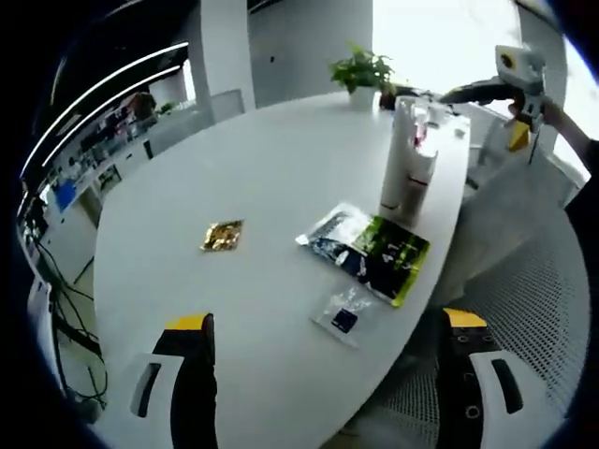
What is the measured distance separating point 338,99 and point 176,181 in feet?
3.56

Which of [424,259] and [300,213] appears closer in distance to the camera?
[424,259]

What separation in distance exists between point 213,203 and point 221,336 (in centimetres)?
26.2

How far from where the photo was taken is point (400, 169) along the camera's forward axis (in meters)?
0.23

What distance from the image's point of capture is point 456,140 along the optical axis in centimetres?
60.5

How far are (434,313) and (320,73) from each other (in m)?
2.86

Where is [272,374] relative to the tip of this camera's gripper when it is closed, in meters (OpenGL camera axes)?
(-0.044, -0.095, -0.032)

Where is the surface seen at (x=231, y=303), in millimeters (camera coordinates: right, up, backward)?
(-107, -89, -212)

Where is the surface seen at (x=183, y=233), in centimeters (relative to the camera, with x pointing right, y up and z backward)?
(-24.6, -0.7, -29.9)

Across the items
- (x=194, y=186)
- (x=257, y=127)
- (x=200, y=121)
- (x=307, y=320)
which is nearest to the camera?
(x=307, y=320)

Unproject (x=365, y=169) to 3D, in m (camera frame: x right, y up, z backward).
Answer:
(0.099, 0.130, -0.408)

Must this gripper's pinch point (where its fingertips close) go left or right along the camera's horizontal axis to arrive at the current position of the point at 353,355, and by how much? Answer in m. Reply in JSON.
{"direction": "right", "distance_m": 0.036}

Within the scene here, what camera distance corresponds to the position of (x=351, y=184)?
0.37m

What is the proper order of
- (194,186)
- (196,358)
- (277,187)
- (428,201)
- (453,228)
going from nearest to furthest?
1. (196,358)
2. (453,228)
3. (428,201)
4. (277,187)
5. (194,186)

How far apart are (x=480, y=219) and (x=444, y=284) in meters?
0.16

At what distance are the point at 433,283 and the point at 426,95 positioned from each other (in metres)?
1.53

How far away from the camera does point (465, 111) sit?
1.29 meters

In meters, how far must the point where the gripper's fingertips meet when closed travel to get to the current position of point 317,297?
0.10

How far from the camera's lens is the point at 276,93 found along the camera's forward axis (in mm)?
2515

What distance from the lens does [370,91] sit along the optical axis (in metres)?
0.82

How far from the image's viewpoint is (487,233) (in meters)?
0.25

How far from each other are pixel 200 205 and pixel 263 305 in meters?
0.27

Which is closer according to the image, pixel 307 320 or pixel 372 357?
pixel 372 357

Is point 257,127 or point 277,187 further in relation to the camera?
point 257,127

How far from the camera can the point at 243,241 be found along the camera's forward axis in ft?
0.92

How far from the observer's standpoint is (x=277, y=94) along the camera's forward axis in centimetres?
253.7

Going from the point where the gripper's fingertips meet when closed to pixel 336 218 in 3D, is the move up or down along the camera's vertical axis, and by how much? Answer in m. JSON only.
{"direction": "up", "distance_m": 0.068}
